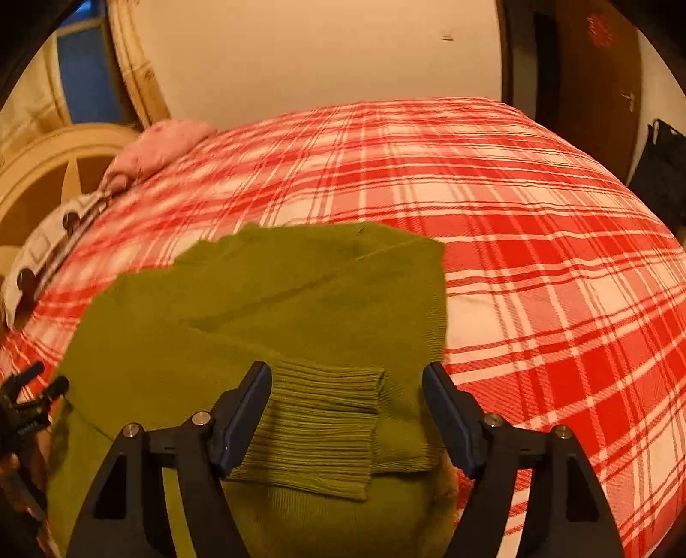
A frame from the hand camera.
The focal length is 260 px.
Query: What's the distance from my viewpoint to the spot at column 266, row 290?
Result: 202 millimetres
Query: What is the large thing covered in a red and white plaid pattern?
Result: A bed
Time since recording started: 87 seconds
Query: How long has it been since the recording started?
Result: It has been 87 seconds since the recording started.
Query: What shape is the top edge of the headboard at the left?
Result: Curved, like an arch
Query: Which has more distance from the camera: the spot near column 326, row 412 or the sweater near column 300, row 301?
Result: the sweater
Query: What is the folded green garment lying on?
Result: The folded green garment is lying on a red and white plaid bed cover.
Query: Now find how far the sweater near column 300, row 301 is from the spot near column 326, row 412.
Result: 84 millimetres
